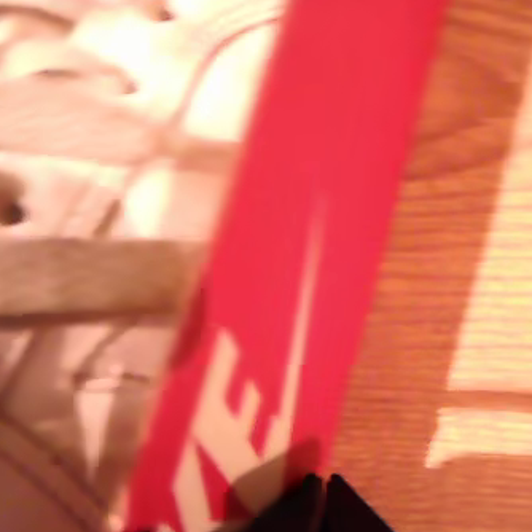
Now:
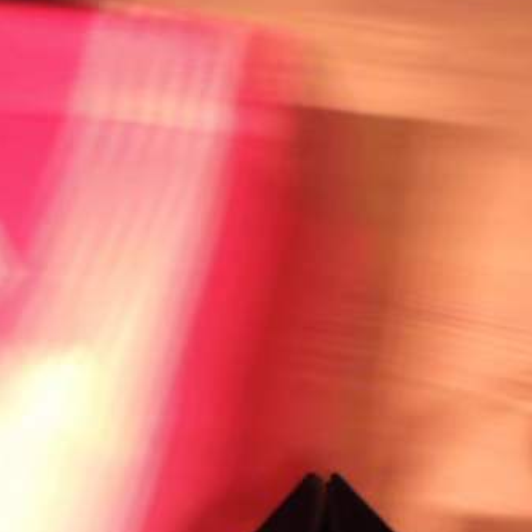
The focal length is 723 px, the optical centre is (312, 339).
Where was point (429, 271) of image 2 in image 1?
out of view
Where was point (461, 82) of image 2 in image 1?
out of view
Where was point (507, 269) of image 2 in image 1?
out of view
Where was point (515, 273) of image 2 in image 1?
out of view
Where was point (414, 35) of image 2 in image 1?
out of view
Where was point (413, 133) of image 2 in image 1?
out of view
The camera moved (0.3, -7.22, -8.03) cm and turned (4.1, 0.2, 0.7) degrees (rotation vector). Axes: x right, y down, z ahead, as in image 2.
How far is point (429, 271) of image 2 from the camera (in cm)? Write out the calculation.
In image 1: out of view, so can't triangulate
Estimated depth ≈ 26.8 cm
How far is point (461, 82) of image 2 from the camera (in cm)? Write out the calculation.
In image 1: out of view, so can't triangulate
Estimated depth ≈ 28.7 cm
